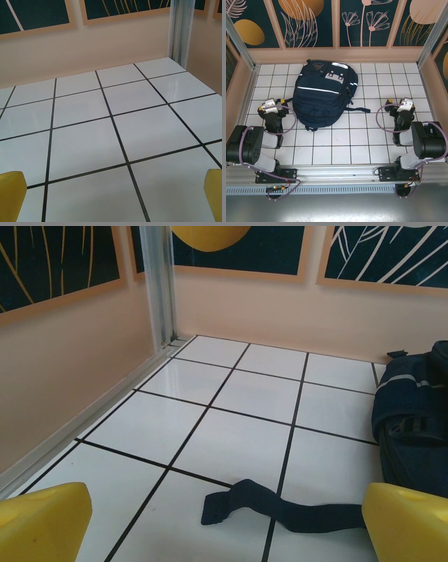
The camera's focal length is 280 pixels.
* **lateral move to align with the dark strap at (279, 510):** 0.042 m to the right
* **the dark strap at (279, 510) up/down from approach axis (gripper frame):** 0.103 m down
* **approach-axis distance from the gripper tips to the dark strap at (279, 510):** 0.084 m
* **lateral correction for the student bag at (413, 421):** 0.156 m to the right
